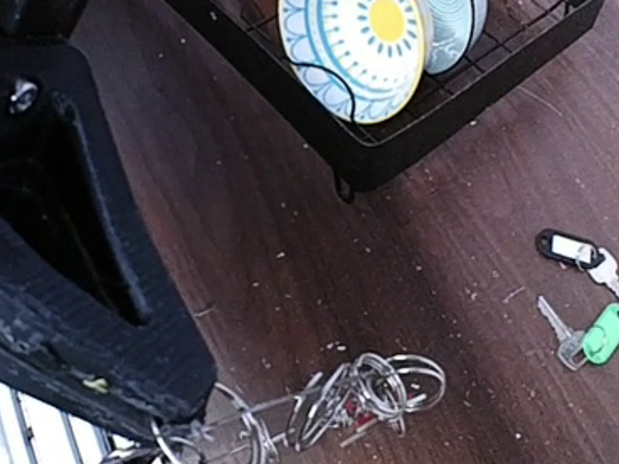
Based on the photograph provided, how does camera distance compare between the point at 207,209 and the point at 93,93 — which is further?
the point at 207,209

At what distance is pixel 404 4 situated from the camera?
1.150ft

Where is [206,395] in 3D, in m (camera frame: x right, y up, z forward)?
(-0.016, -0.026, 0.088)

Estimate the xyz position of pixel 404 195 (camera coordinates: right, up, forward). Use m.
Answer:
(0.064, 0.024, 0.381)

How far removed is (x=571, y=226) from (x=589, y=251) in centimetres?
2.3

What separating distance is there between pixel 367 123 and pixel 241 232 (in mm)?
111

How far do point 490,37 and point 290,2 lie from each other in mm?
164

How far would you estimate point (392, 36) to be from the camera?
371mm

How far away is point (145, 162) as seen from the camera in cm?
38.8

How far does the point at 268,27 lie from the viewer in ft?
1.420

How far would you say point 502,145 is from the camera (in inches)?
15.69

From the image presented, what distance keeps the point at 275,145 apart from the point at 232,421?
0.614ft

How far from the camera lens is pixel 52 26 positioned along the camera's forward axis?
104mm

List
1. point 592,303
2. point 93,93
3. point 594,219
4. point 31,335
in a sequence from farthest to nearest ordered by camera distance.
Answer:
point 594,219 > point 592,303 > point 93,93 > point 31,335

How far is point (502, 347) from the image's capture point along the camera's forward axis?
13.38 inches

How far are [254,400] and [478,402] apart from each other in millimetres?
134

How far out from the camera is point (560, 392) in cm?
32.8

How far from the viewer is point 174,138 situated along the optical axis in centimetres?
39.6

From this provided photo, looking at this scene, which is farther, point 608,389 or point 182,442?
point 608,389

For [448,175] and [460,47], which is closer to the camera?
[460,47]

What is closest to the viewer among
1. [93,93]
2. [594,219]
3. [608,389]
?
[93,93]

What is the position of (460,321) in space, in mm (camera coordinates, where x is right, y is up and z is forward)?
(94, -55, 346)

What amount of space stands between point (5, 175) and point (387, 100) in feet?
0.950
